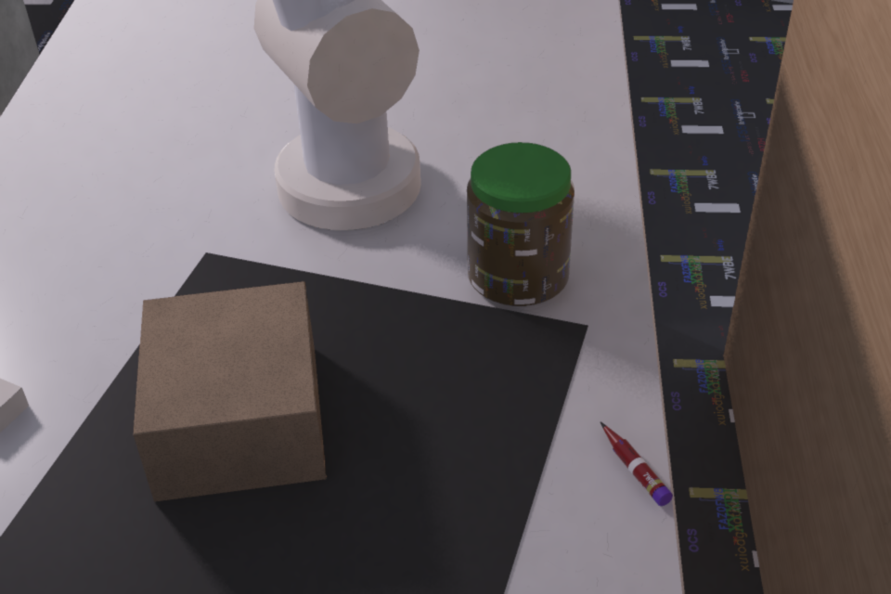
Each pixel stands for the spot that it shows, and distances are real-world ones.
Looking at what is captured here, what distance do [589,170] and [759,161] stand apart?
4.372 feet

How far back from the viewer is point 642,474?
32.65 inches

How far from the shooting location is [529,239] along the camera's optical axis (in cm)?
92.8

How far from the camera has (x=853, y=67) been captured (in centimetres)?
122.2

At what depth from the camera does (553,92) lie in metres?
1.240

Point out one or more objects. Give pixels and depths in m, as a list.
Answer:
- marker (639, 468): 0.833 m

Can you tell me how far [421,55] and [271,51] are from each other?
12.85 inches

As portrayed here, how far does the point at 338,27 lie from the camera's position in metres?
0.933

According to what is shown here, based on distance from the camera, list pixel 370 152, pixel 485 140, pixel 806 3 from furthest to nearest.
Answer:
1. pixel 806 3
2. pixel 485 140
3. pixel 370 152

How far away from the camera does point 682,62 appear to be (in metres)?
2.655

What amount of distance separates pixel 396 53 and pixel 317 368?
0.917ft

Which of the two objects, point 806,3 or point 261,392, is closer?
point 261,392

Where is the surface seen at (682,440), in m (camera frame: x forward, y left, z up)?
(1.800, -0.375, -0.227)

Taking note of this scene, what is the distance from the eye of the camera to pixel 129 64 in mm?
1305

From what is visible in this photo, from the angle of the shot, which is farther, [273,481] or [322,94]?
[322,94]

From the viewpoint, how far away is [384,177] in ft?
3.512

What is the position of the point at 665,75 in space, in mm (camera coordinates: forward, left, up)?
(2614, -506, 509)

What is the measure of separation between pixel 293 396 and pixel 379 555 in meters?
0.126
